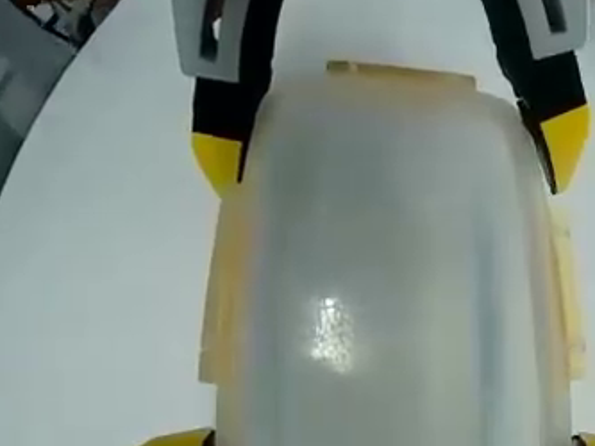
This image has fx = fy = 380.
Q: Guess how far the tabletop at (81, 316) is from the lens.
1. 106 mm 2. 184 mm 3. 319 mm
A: 2
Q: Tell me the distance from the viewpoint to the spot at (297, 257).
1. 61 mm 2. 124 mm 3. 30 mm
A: 2
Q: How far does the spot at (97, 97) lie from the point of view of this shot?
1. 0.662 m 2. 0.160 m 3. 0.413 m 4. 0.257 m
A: 4
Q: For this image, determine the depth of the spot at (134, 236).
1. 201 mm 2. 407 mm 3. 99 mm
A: 1
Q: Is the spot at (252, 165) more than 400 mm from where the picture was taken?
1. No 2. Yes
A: 1
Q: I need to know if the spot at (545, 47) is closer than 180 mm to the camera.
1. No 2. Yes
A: 2
